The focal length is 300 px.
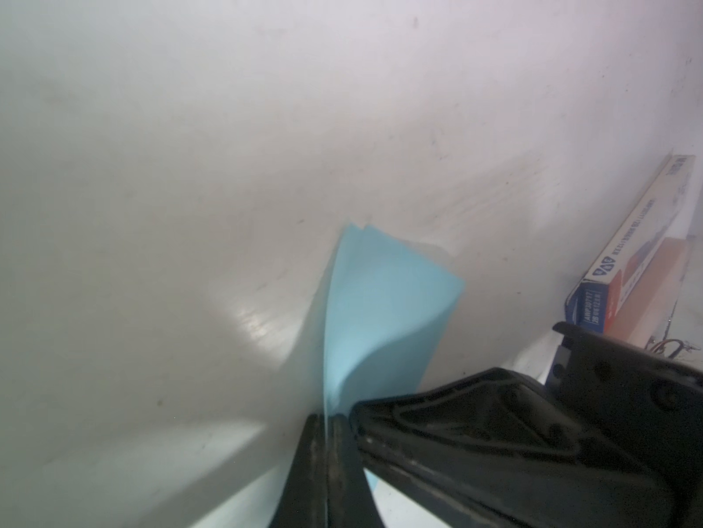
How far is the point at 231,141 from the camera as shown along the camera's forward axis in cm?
5.8

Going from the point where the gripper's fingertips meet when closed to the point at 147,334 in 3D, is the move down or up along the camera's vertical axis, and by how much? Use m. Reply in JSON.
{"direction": "up", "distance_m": 0.035}

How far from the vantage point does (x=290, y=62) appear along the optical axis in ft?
0.200

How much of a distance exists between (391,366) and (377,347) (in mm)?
13

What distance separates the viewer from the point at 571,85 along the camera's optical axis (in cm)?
13.9

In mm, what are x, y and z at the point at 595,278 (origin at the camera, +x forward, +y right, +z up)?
(224, 173, -10)

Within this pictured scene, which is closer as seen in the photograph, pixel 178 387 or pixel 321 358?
pixel 178 387

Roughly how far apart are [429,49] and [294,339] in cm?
8.5

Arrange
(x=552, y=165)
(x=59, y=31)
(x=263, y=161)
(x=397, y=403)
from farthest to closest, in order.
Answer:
(x=552, y=165)
(x=397, y=403)
(x=263, y=161)
(x=59, y=31)

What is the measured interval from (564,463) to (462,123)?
0.108m

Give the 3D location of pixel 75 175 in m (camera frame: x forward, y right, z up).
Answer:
(0.045, -0.046, 0.014)

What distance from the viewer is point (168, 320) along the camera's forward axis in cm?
6.1

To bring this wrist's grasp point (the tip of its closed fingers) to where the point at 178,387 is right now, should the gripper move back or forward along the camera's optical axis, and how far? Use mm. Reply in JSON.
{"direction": "back", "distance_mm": 29}

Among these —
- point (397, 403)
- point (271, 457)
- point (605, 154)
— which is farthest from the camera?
point (605, 154)

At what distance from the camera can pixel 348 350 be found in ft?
0.326

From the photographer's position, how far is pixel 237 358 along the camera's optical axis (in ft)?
0.244

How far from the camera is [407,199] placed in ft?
0.307

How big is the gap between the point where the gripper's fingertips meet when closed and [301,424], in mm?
9

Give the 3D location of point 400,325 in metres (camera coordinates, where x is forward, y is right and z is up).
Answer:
(0.112, 0.018, -0.021)

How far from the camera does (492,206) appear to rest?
0.410 ft

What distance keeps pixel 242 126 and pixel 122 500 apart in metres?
0.084

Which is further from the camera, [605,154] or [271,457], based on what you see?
[605,154]

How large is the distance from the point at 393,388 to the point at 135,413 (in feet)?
0.291

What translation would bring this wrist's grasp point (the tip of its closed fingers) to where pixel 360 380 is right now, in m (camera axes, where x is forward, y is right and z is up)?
(0.012, 0.010, 0.010)

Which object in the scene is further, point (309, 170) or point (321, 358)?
point (321, 358)

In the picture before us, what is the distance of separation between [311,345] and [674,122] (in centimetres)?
37.1

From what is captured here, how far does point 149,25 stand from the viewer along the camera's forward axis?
0.151 feet
